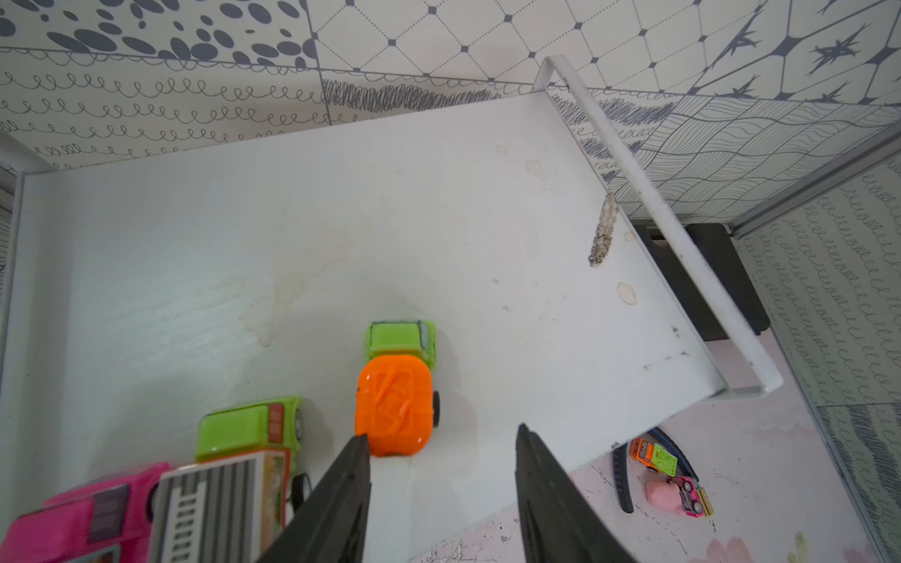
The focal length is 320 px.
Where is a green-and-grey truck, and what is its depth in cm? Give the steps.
Position in the image: (249, 428)
Opposite edges: (161, 479), (301, 479)
Span in the image = 301 - 161 = 140 px
True span: about 4.0 cm
Distance from the camera = focal length * true span / span in the image = 320 * 4.0 / 140 = 9.1 cm
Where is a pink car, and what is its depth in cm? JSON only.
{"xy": [83, 512], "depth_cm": 8.6}
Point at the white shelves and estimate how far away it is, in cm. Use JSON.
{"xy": [438, 219], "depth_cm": 16.9}
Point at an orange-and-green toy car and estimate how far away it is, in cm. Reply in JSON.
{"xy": [397, 390], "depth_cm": 10.2}
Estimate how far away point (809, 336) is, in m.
0.589
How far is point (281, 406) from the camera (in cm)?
10.9
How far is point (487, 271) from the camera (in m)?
0.162
